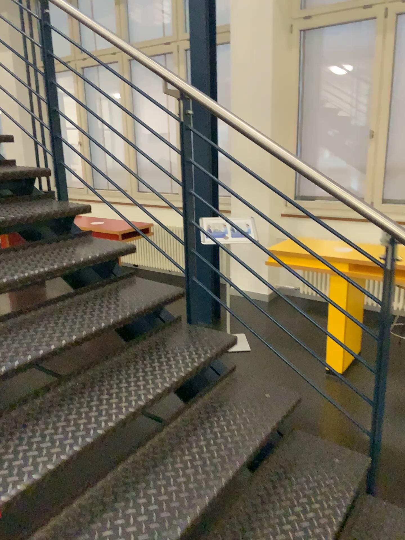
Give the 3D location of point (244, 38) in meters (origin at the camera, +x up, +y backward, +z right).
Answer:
(2.16, -4.27, 0.41)

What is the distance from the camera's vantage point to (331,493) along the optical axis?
1.50m

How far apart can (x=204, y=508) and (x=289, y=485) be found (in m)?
0.34

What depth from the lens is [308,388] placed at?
294 cm

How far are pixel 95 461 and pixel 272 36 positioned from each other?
4062mm

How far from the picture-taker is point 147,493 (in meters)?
1.28

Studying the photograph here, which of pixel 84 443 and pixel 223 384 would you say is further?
pixel 223 384

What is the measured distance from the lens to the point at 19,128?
254 cm

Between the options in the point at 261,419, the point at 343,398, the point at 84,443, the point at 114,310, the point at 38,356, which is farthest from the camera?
the point at 343,398

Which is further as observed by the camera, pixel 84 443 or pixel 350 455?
pixel 350 455

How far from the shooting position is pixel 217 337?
6.66 ft

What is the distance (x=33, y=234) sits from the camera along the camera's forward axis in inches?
88.5

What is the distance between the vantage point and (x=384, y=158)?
417 cm

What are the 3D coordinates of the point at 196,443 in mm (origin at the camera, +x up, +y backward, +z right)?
(-597, -1494, -18)

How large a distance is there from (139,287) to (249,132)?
2.88 ft

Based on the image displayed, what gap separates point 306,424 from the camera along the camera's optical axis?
2.65 meters

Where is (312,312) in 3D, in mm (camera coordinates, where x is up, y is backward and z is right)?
(-434, -4043, 998)

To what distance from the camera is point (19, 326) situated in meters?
1.61

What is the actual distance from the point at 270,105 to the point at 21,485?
165 inches

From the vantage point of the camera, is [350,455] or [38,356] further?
[350,455]

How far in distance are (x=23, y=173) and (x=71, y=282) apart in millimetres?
794

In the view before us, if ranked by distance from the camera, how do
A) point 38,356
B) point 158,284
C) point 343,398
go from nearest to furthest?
point 38,356 → point 158,284 → point 343,398

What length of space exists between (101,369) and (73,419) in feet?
1.03
